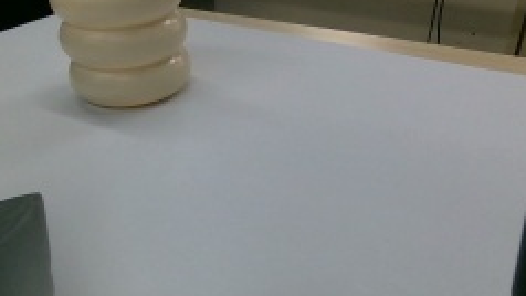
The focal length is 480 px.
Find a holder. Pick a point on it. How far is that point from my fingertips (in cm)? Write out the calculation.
Where the fingertips would meet: at (276, 206), depth: about 11.2 cm
Holder: at (116, 29), depth: about 35.0 cm
Ahead = object depth - fingertip depth = 35.0 - 11.2 = 23.8 cm
Right of the fingertips: about -9.8 cm
Down from the fingertips: about -11.5 cm
Straight-line distance = sqrt(ahead^2 + right^2 + down^2) = sqrt(23.8^2 + (-9.8)^2 + (-11.5)^2) = 28.2 cm
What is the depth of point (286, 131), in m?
0.34
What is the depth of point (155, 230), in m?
0.26
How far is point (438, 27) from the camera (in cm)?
142.7
